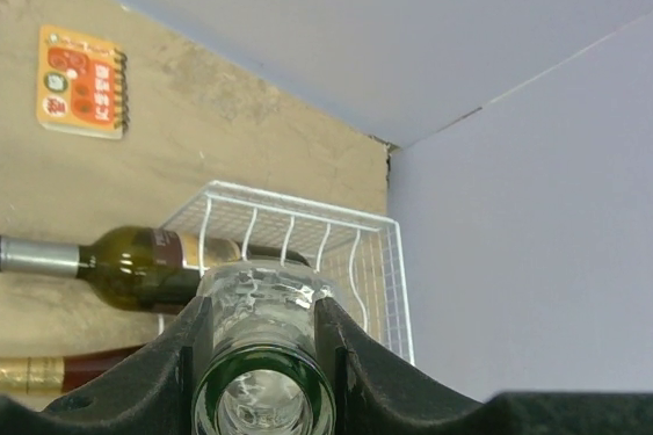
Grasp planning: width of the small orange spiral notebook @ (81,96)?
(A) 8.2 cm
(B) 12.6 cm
(A) 8.2 cm
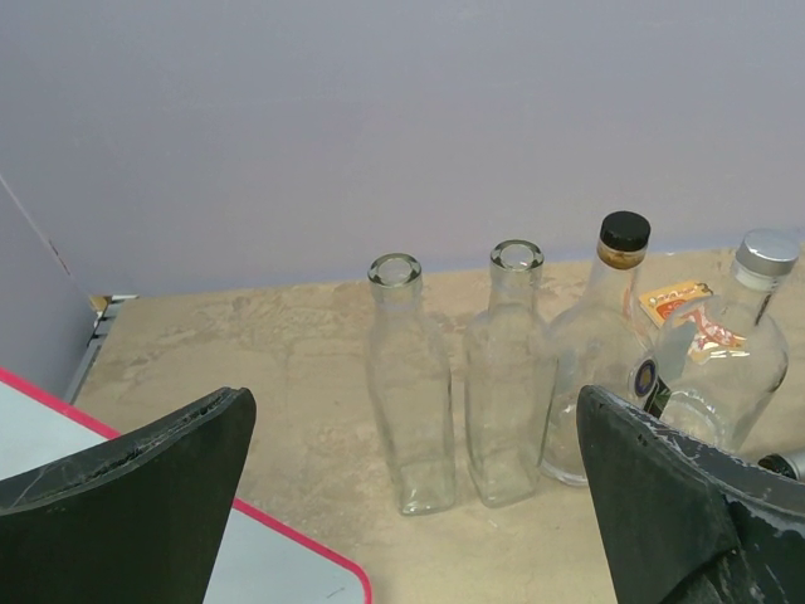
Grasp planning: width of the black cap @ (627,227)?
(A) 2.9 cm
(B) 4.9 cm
(A) 2.9 cm
